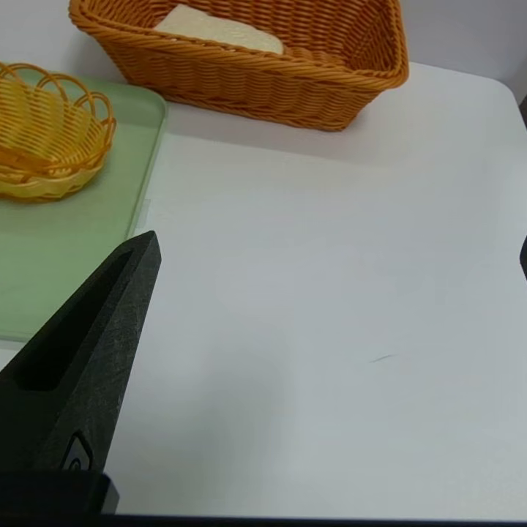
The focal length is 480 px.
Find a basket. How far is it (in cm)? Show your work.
Pixel: (309, 86)
Edge pixels: (116, 65), (408, 65)
Span in pixels = 408 − 116 = 292 px
Actual span ≈ 26.0 cm
Depth = focal length × actual span ÷ span in pixels = 480 × 26.0 ÷ 292 = 42.7 cm
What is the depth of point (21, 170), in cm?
36.6
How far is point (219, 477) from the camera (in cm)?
28.6
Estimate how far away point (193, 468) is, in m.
0.286
